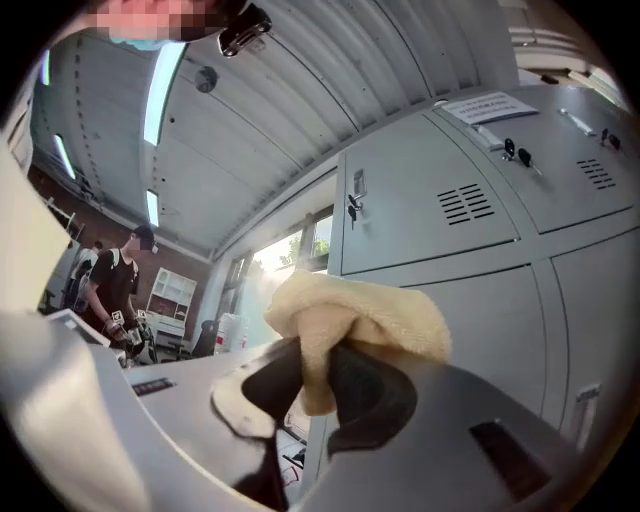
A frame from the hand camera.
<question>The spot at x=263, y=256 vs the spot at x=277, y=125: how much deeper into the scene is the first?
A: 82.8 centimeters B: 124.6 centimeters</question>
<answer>B</answer>
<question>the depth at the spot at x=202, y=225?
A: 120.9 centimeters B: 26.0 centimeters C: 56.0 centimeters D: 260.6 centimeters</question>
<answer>D</answer>
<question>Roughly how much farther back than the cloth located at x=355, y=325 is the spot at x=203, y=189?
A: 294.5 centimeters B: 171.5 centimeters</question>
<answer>B</answer>
